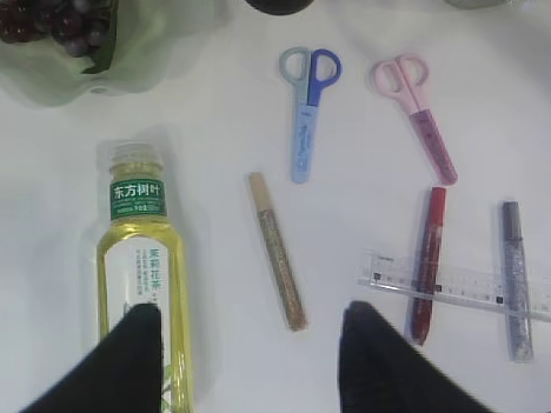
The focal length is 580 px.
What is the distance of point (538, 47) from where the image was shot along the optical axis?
0.542 m

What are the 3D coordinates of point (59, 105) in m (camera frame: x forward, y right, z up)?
(0.468, -0.178, 0.084)

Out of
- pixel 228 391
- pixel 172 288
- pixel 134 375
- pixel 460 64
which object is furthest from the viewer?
pixel 460 64

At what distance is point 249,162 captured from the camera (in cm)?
48.2

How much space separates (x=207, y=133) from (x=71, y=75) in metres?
0.123

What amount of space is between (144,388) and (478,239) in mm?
439

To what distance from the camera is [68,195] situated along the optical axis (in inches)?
17.92

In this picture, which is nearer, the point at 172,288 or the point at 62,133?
the point at 172,288

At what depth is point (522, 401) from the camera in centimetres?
47.3

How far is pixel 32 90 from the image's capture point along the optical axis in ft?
1.531

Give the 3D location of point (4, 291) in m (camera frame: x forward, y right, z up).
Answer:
(0.434, -0.207, -0.065)

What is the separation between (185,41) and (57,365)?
0.929ft

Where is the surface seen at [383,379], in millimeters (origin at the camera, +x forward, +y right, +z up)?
(91, 16, -27)

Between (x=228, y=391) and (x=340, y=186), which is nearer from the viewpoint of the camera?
(x=228, y=391)

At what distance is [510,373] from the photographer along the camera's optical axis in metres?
0.476

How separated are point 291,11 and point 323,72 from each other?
6.2 cm

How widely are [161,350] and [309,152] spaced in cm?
37.8

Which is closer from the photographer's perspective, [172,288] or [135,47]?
[172,288]

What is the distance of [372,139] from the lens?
501 millimetres

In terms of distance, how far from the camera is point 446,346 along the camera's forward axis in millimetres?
473

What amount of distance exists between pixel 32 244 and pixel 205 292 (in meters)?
0.140

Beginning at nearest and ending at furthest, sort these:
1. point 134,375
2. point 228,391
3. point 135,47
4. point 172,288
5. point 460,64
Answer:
point 134,375 → point 172,288 → point 228,391 → point 135,47 → point 460,64

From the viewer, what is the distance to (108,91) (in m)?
0.478
